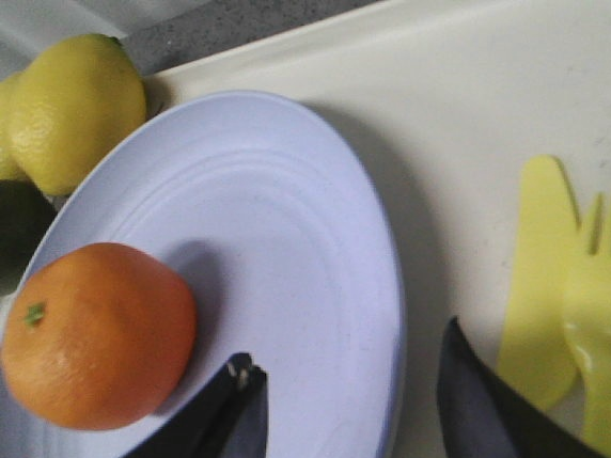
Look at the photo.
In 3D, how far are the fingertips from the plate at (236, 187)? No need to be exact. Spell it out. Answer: one hundred fifty-eight millimetres
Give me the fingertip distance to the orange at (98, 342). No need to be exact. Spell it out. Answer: one hundred eight millimetres
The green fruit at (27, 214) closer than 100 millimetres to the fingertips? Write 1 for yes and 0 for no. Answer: 0
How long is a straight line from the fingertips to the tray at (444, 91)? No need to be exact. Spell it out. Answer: one hundred thirty millimetres
